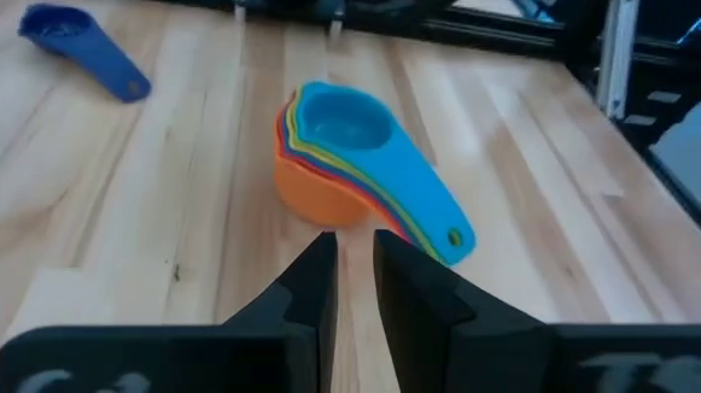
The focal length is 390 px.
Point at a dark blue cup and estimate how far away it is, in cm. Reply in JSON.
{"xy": [81, 42], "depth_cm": 30.8}
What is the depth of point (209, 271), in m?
0.223
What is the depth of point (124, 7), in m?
0.385
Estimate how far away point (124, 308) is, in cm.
20.0
